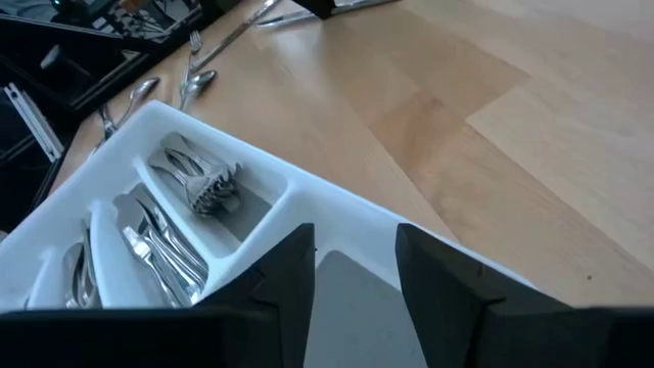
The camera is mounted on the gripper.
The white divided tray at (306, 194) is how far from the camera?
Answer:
about 0.17 metres
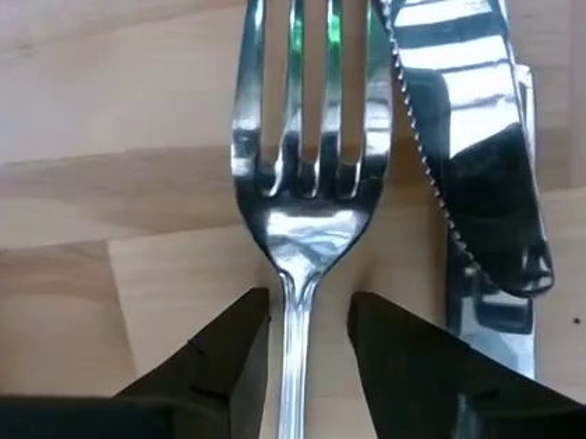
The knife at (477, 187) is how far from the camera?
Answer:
about 0.09 metres
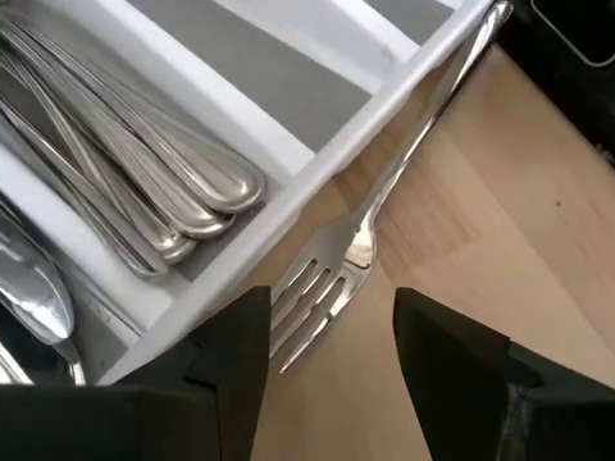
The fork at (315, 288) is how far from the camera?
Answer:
about 0.12 metres
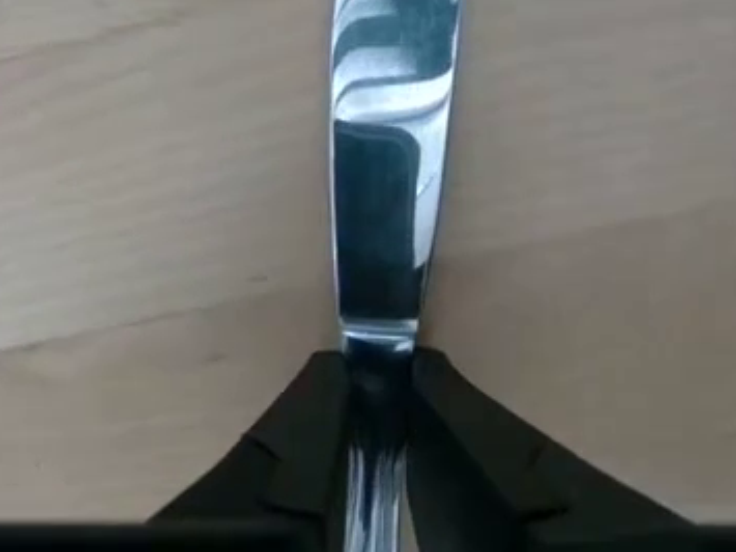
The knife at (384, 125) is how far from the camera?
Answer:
about 0.10 metres
